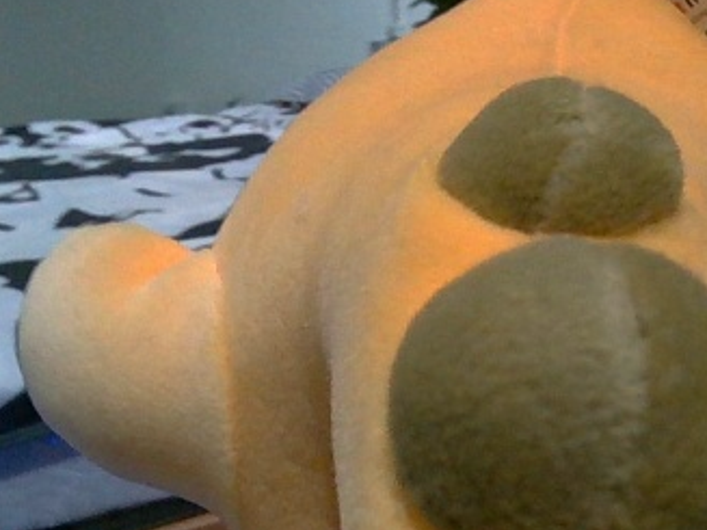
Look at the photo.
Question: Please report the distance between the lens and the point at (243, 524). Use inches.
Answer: 4.7 inches from the camera.

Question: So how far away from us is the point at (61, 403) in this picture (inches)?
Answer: 5.3 inches from the camera.

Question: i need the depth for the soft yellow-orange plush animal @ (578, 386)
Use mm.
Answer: I'd say 52 millimeters.

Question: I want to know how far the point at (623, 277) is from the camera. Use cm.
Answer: It's roughly 5.6 centimeters from the lens.

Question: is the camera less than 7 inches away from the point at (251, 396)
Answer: yes

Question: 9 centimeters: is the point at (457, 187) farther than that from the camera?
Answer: no

